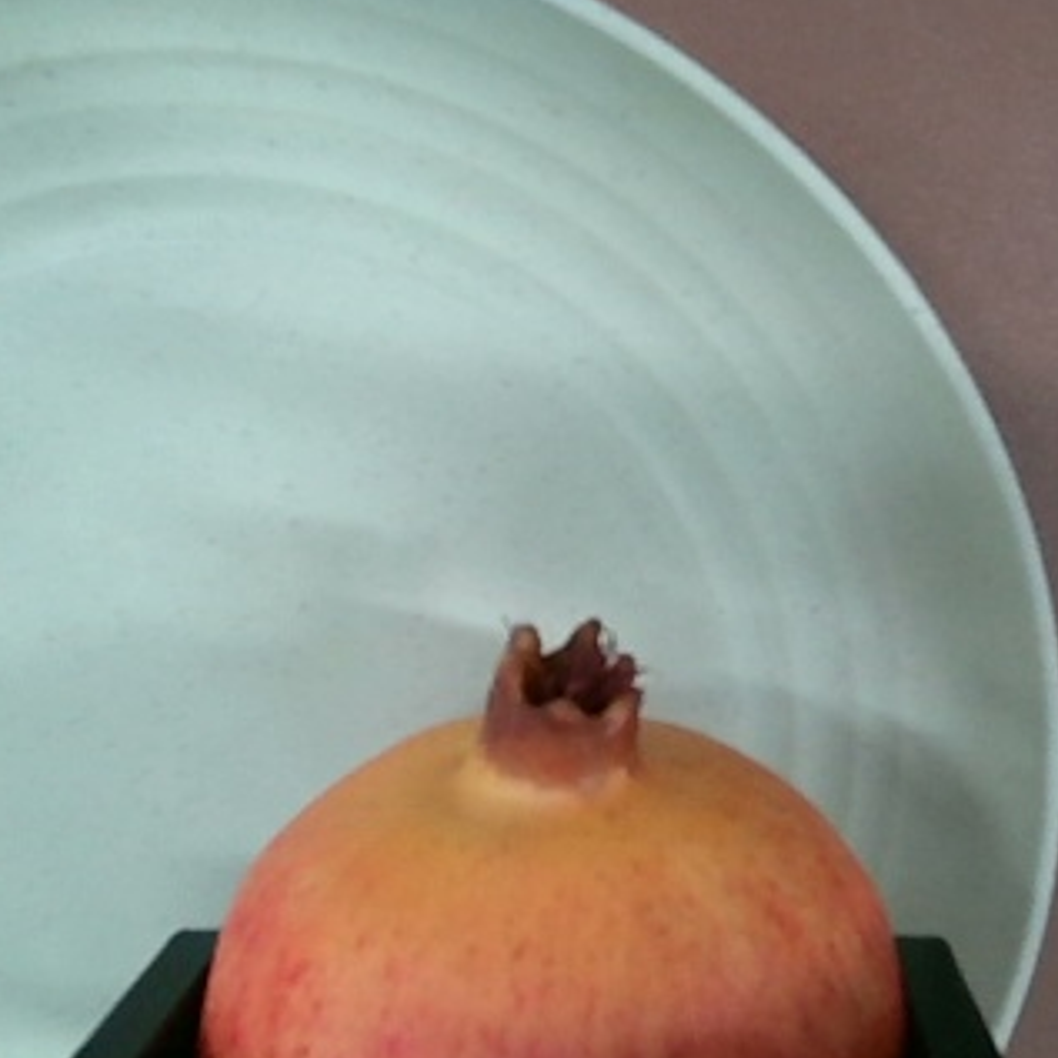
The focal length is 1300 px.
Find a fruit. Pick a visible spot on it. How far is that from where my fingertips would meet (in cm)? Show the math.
Where the fingertips would meet: at (570, 982), depth ~ 16.4 cm
Fruit: at (555, 992), depth ~ 10.9 cm
Ahead = object depth - fingertip depth = 10.9 - 16.4 = -5.5 cm
Right of the fingertips ~ 0.2 cm
Down from the fingertips ~ -1.9 cm
Straight-line distance = sqrt(ahead**2 + right**2 + down**2) = sqrt((-5.5)**2 + 0.2**2 + (-1.9)**2) = 5.8 cm
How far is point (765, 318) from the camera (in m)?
0.17
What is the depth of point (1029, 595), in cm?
16.5
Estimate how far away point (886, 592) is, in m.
0.18
